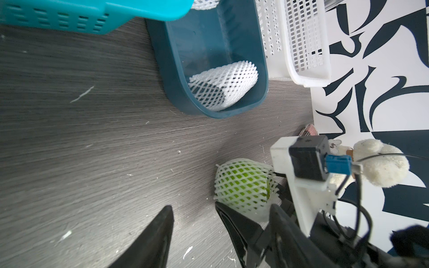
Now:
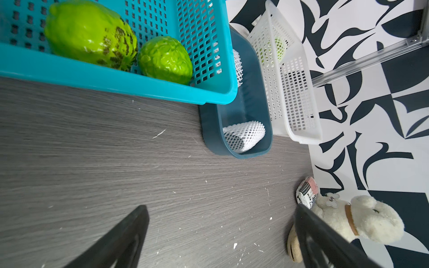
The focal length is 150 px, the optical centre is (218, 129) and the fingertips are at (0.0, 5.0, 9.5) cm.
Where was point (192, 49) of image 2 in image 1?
out of view
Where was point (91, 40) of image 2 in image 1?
out of view
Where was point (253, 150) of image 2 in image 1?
[240, 104]
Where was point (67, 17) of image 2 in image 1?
out of view
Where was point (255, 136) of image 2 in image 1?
[243, 83]
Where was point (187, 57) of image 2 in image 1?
out of view
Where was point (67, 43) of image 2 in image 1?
out of view
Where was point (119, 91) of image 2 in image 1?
out of view
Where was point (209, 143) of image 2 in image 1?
[175, 100]
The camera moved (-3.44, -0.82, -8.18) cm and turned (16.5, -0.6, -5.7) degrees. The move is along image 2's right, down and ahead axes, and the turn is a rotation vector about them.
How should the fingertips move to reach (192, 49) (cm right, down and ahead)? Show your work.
Same point in image 1: out of view, so can't triangulate
Estimated depth ≈ 25.3 cm
Right of the camera ≈ -4.3 cm
Down from the camera ≈ -12.7 cm
Offset = (right, down, depth) - fingertips = (-4.3, -12.7, 25.3) - (0.0, 5.0, 9.5) = (-4.3, -17.7, 15.8) cm
Between the fingers? no
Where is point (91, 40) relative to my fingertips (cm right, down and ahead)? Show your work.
Same point in image 1: out of view, so can't triangulate
Estimated depth ≈ 13.4 cm
Right of the camera ≈ -11.4 cm
Down from the camera ≈ -7.5 cm
Offset = (right, down, depth) - fingertips = (-11.4, -7.5, 13.4) - (0.0, 5.0, 9.5) = (-11.4, -12.5, 3.9) cm
Between the fingers? no
